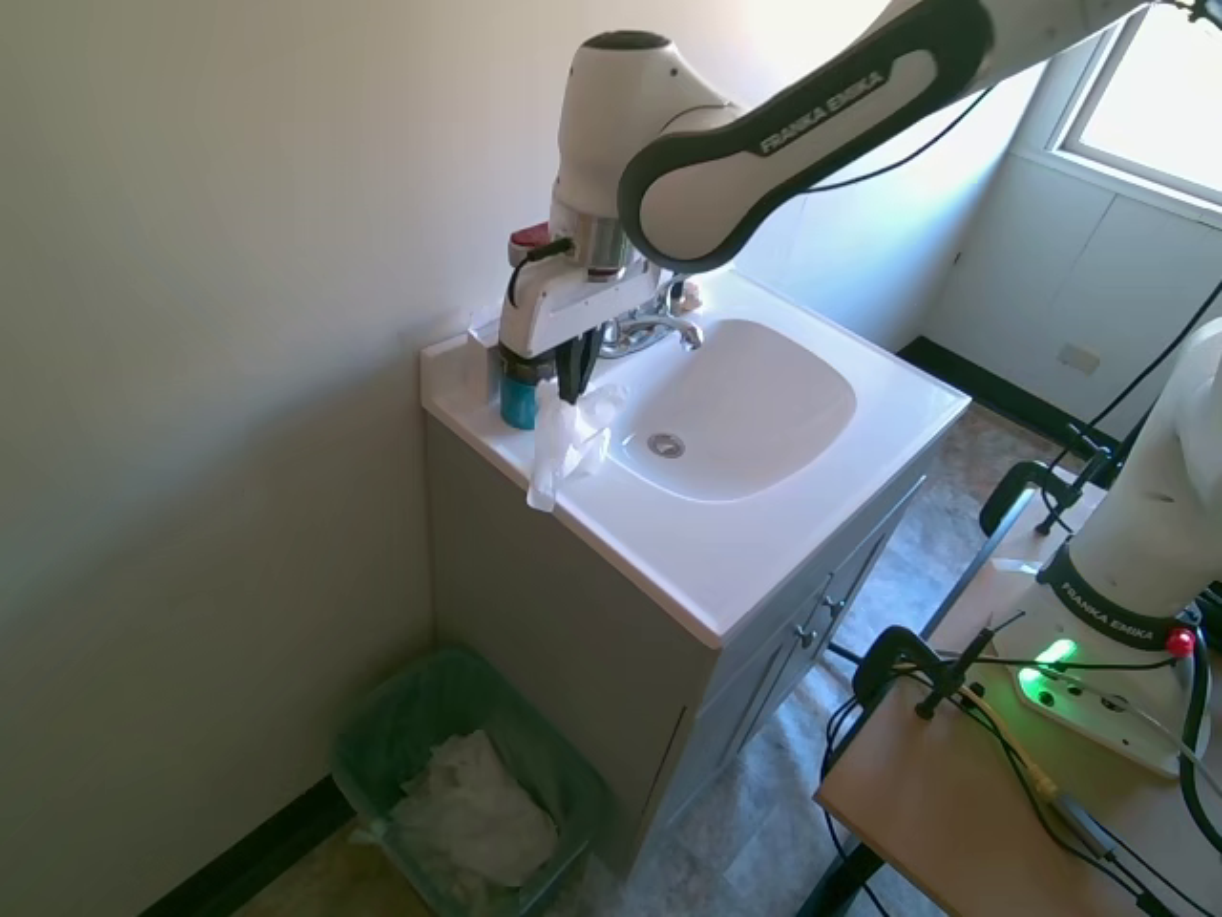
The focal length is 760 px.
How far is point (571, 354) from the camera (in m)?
0.75
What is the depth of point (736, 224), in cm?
52.8
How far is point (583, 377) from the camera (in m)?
0.78
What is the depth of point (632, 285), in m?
0.75
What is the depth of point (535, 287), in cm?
63.9
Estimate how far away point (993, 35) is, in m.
0.46
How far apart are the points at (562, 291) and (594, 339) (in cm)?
10.4
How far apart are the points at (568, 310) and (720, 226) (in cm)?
19.8
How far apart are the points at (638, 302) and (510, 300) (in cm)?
16.7
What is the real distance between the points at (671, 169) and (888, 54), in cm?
14.8
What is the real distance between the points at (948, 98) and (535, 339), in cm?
36.0
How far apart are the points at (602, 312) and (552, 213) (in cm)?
11.0
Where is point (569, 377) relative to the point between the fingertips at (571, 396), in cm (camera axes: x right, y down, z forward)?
0.0, -1.7, -3.3
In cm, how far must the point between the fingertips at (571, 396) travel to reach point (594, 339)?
7.5
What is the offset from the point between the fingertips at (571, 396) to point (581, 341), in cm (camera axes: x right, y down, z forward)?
1.3, -4.9, -6.4
